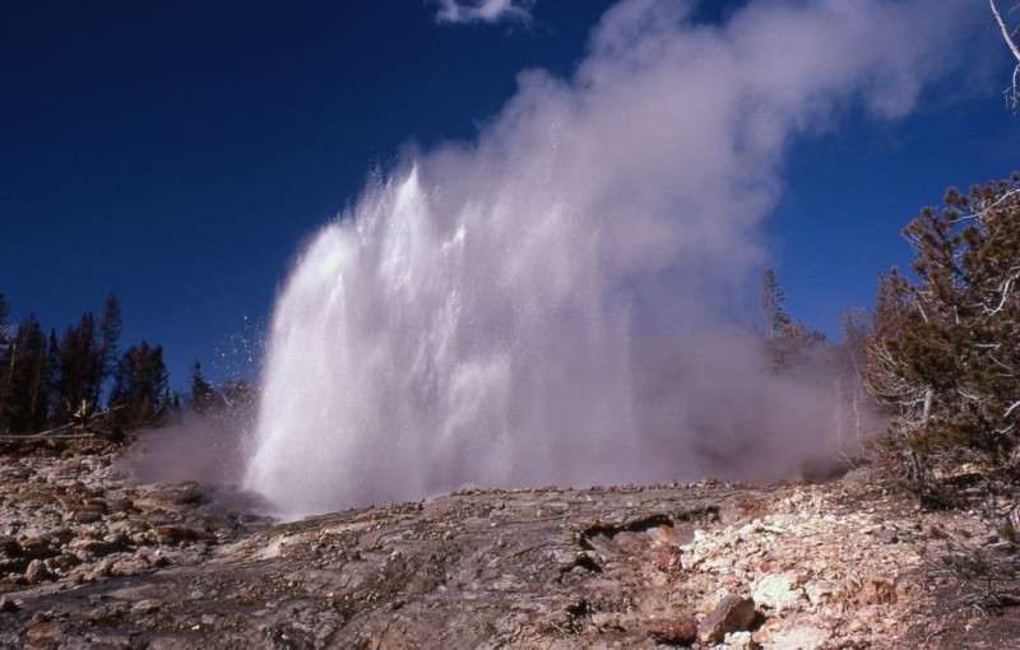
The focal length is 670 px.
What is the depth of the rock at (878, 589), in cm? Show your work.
Endpoints: (860, 592), (896, 592)
Actual span ≈ 32.1 cm
Span in the image = 896 − 860 = 36 px
Depth = focal length × actual span ÷ span in the image = 670 × 32.1 ÷ 36 = 597.4 cm
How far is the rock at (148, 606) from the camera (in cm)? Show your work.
Endpoints: (131, 606), (162, 606)
Actual span ≈ 35.2 cm
Span in the image = 162 − 131 = 31 px
Depth = focal length × actual span ÷ span in the image = 670 × 35.2 ÷ 31 = 760.8 cm
